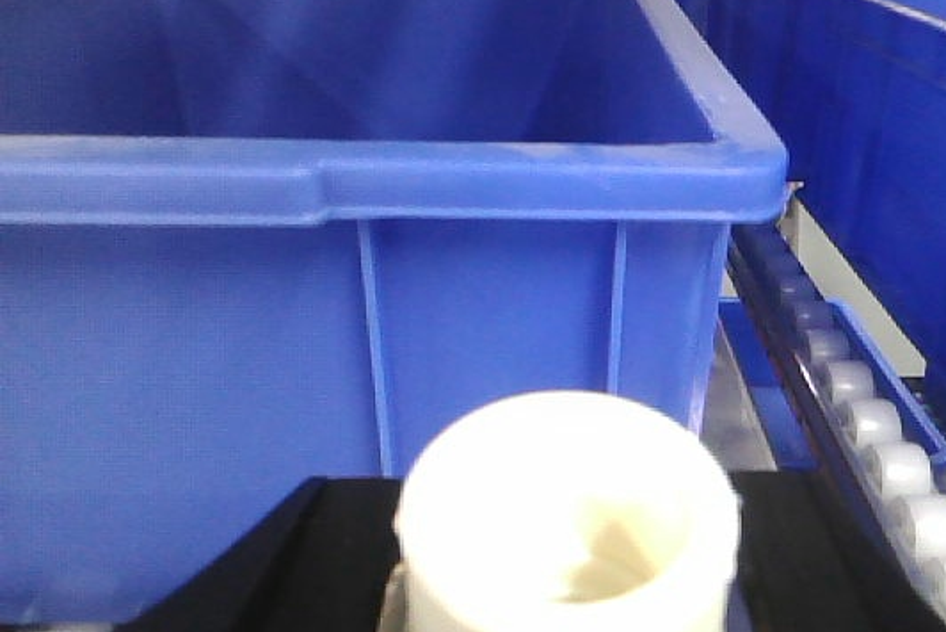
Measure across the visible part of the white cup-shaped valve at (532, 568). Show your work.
Actual span ≈ 3.0 cm
Opposite edges: (406, 568), (733, 568)
Apparent span = 733 - 406 = 327 px
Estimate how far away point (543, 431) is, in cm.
9.7
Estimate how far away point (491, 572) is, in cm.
8.1
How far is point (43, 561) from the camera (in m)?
0.289
